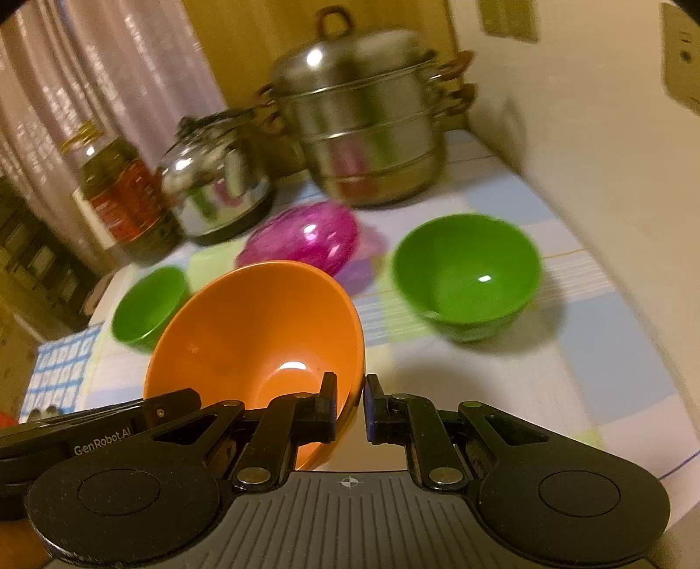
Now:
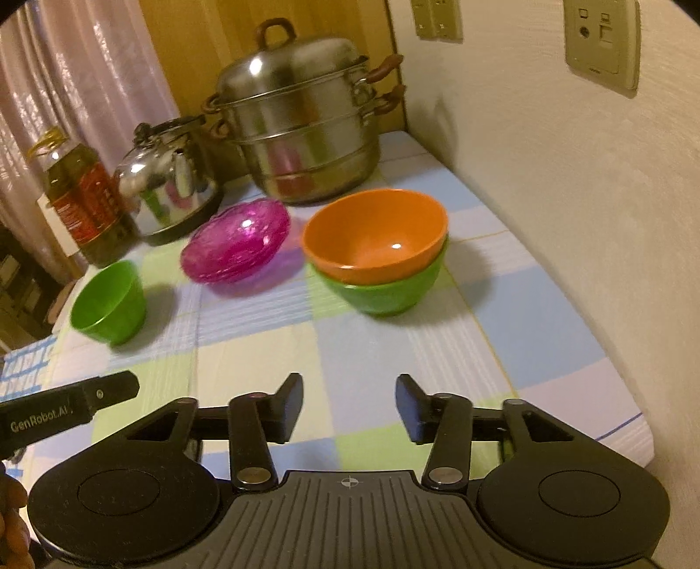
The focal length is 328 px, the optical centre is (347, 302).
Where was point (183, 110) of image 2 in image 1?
[230, 103]
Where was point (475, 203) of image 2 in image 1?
[549, 215]
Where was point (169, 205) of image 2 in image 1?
[218, 203]
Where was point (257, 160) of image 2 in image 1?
[318, 160]
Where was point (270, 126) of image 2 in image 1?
[332, 124]
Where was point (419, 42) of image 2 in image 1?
[486, 37]
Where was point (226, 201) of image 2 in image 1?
[279, 200]
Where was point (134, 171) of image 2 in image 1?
[178, 168]
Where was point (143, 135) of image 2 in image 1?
[187, 128]
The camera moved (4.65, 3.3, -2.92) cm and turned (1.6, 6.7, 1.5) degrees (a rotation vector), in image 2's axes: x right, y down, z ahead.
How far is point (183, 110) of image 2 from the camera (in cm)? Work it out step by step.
Match in image 1: (230, 103)
Lens distortion: too large to triangulate
Depth ≈ 58.3 cm
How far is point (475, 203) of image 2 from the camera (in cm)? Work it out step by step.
Match in image 1: (549, 215)
Lens distortion: too large to triangulate
Depth ≈ 47.8 cm
